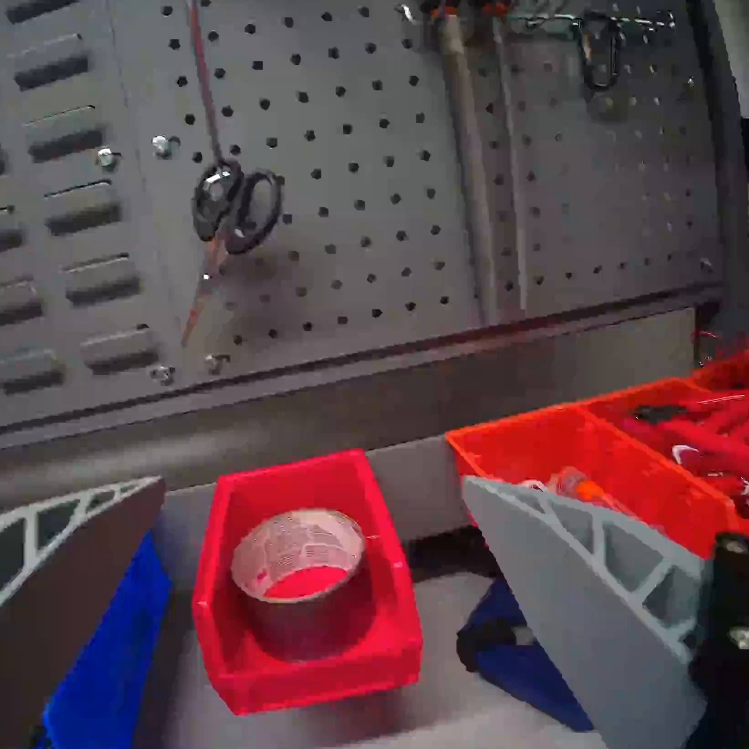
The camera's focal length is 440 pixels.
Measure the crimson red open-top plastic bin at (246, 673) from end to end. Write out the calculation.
Real size ≈ 14.6 cm
Opposite edges: (276, 466), (322, 701)
Size in pixels = sqrt((322 - 276)^2 + (701 - 466)^2) = 239 px
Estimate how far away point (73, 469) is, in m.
0.442
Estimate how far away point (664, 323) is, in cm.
42.4
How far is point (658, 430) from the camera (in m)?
0.273
